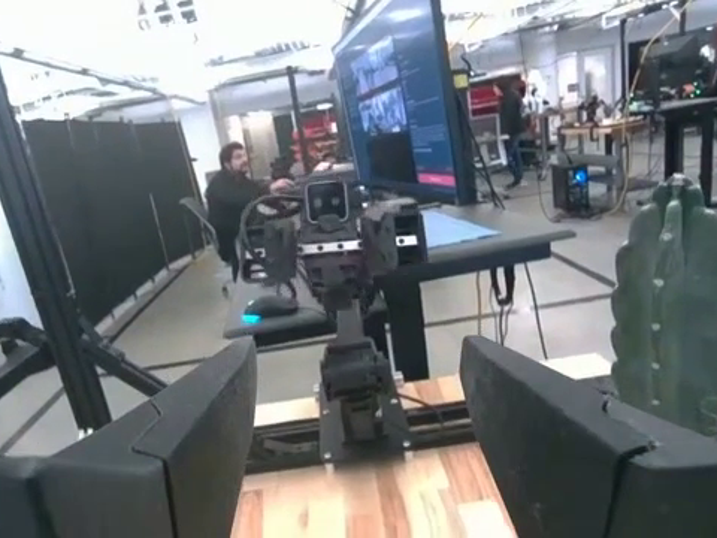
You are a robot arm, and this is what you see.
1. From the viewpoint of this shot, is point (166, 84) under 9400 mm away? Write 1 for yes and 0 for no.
1
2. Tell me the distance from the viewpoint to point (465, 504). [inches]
Around 22.4 in.
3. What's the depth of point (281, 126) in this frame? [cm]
478.8 cm, roughly.
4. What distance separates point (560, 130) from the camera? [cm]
That's 524.7 cm.
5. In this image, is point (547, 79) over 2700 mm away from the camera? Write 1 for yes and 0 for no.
1
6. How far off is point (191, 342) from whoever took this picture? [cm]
I'd say 336.0 cm.
